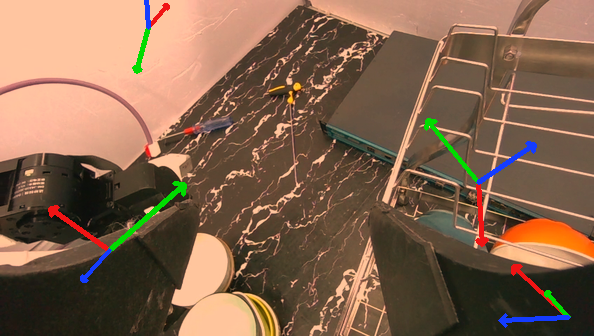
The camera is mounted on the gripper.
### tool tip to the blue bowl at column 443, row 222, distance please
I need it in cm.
30.5 centimeters

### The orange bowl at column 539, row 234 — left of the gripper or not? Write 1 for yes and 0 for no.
0

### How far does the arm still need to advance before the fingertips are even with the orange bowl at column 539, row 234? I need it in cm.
8.6 centimeters

